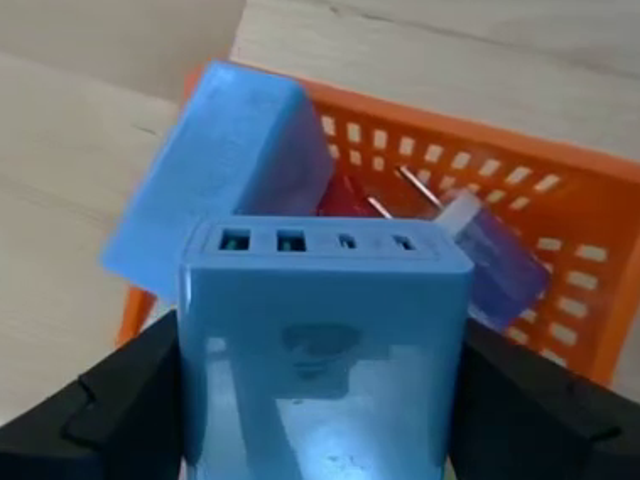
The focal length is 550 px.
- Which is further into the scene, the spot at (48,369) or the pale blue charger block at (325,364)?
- The more distant is the spot at (48,369).
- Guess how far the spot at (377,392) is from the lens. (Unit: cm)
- Its depth is about 8 centimetres.
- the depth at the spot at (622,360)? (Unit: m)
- 0.17 metres from the camera.
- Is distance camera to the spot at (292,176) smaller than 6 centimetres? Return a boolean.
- false
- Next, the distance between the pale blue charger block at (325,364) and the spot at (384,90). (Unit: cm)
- roughly 12 centimetres
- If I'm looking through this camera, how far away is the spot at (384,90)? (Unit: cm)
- Roughly 18 centimetres from the viewpoint.
